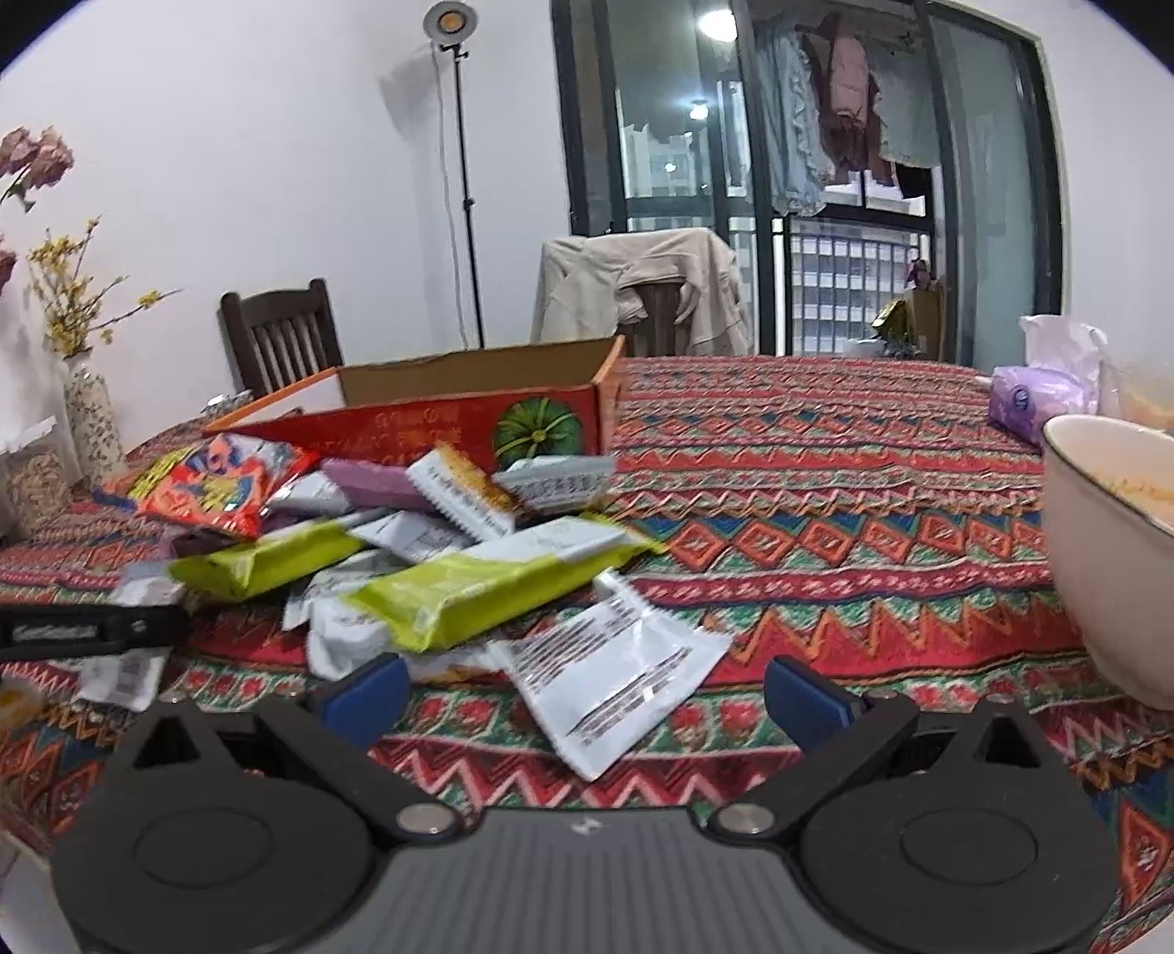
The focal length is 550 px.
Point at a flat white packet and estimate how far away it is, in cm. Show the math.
Pixel: (609, 683)
Edges: (574, 617), (664, 719)
Size in the image = sqrt((664 - 574)**2 + (719 - 617)**2) = 136 px
Physical size ~ 4.8 cm
Distance from the camera = focal length * physical size / size in the image = 550 * 4.8 / 136 = 19.4 cm
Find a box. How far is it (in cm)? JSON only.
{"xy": [469, 419], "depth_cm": 33.6}
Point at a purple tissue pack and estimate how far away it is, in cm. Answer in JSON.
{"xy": [1042, 397], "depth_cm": 36.3}
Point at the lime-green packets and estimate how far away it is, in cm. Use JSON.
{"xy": [469, 595], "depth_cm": 19.1}
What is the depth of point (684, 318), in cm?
123.1
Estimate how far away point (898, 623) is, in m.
0.208
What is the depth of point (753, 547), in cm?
27.8
